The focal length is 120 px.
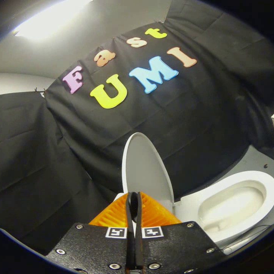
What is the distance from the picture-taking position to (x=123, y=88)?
36.96 inches

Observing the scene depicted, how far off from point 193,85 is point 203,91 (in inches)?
3.97

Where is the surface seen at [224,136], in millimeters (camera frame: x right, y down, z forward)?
(830, -16, 980)

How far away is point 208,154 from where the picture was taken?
3.347 feet

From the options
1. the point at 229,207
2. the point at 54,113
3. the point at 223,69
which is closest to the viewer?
the point at 229,207

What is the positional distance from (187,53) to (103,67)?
79.3cm

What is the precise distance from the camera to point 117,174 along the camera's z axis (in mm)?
1037

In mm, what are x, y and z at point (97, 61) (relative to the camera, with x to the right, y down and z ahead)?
(-361, -813, 920)

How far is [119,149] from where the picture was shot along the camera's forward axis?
3.282 ft

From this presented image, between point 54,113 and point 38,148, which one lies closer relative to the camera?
point 38,148

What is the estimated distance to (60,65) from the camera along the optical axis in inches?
57.26

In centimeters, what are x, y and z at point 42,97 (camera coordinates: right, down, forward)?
(-106.5, -53.3, 104.8)

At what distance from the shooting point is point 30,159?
2.219ft

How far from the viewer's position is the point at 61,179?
0.807 meters

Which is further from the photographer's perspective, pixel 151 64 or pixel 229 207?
pixel 151 64

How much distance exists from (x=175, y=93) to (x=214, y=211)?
3.128ft

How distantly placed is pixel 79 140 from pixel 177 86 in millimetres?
984

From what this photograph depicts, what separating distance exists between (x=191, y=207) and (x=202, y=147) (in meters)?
0.709

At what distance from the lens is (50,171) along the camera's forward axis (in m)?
0.770

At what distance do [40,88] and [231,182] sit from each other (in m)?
2.299

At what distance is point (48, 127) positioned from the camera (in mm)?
960

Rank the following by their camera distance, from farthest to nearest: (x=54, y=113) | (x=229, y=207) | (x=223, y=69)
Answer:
(x=54, y=113) → (x=223, y=69) → (x=229, y=207)
